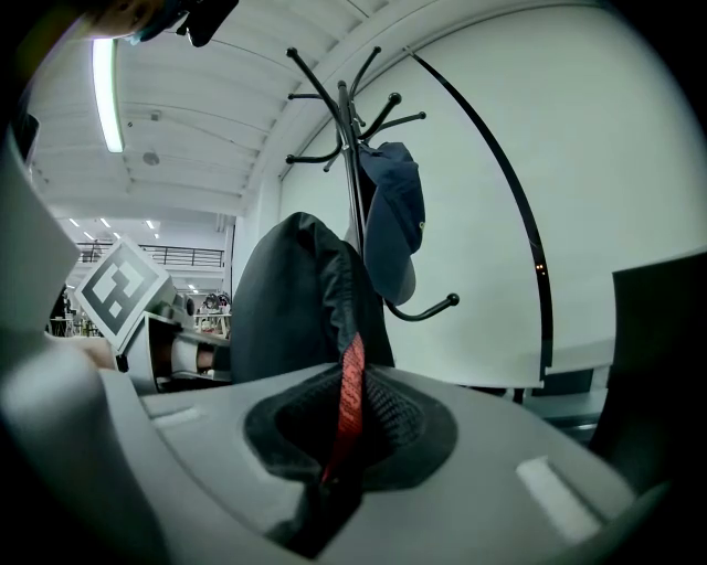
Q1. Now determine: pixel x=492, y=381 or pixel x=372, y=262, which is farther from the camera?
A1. pixel x=492, y=381

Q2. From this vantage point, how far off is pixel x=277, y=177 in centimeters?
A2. 168.7 centimeters

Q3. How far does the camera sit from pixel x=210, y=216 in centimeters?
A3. 553.8 centimeters

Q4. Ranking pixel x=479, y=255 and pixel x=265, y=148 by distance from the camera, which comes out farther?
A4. pixel x=265, y=148

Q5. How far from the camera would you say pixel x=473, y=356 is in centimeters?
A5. 42.5 centimeters

